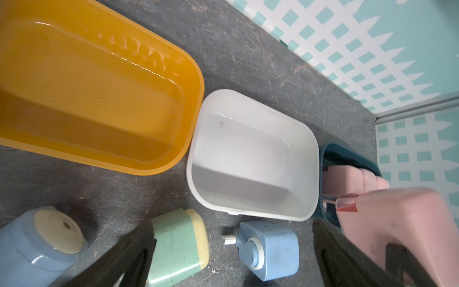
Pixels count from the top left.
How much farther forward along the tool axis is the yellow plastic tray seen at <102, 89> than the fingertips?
About 16.6 cm.

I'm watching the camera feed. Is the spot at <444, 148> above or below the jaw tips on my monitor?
Above.

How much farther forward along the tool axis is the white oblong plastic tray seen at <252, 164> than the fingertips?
About 19.7 cm.

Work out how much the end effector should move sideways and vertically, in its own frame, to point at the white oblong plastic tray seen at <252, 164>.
4.2 cm right, 9.6 cm down.

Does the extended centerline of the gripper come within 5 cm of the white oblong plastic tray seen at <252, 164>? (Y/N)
N.

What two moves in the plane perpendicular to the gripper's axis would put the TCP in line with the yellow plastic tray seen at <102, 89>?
17.9 cm left, 4.6 cm up.

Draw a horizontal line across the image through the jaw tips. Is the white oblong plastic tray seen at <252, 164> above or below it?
Above.

